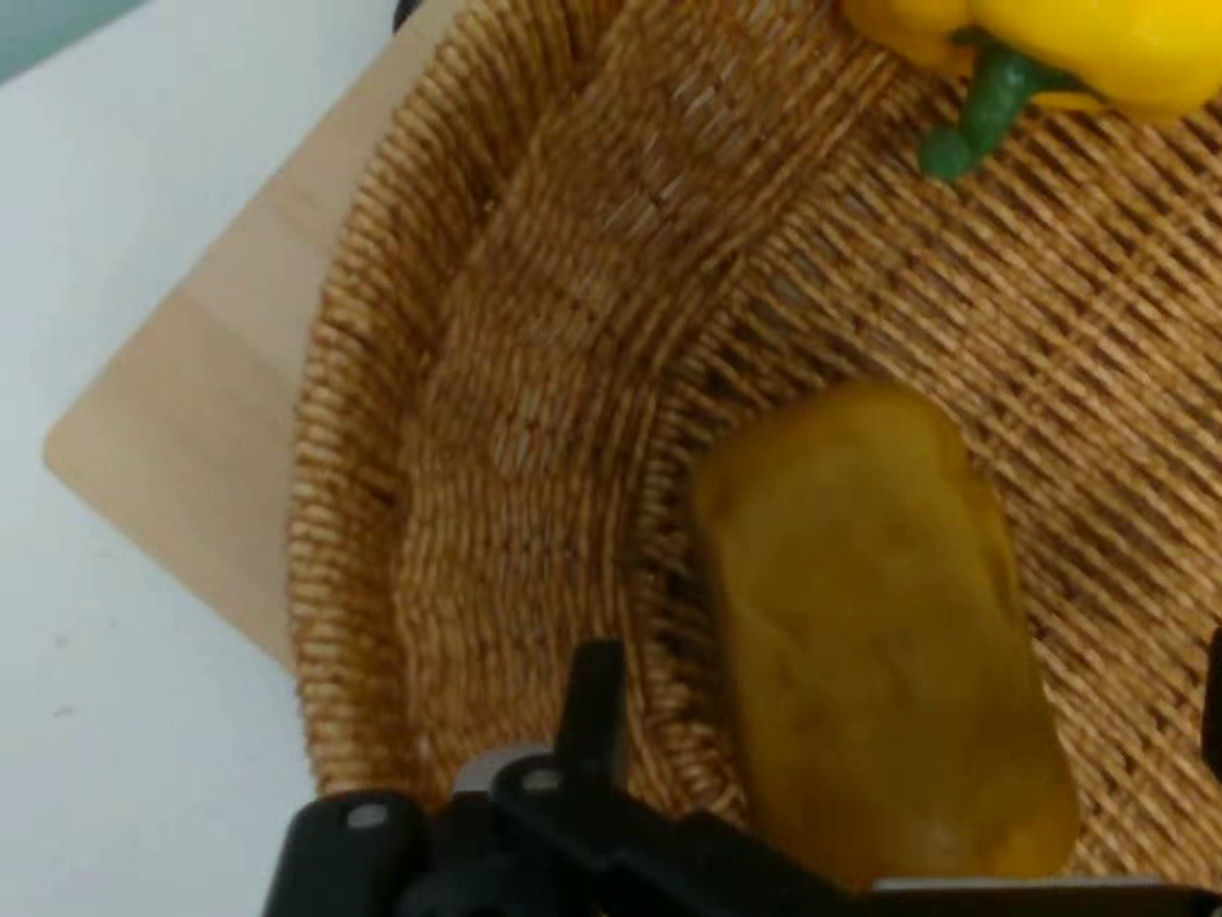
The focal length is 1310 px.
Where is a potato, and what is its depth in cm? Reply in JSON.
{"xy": [883, 632], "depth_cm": 20.9}
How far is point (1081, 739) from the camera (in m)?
0.25
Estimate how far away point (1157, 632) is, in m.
0.25
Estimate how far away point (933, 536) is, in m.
0.21
